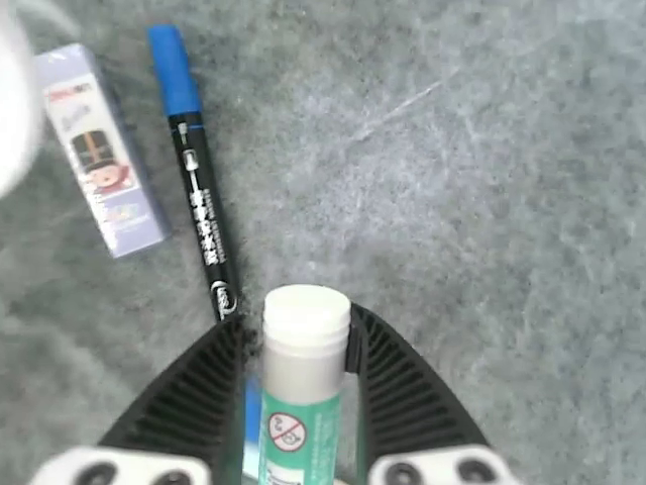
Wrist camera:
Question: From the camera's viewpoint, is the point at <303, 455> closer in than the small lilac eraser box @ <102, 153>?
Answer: Yes

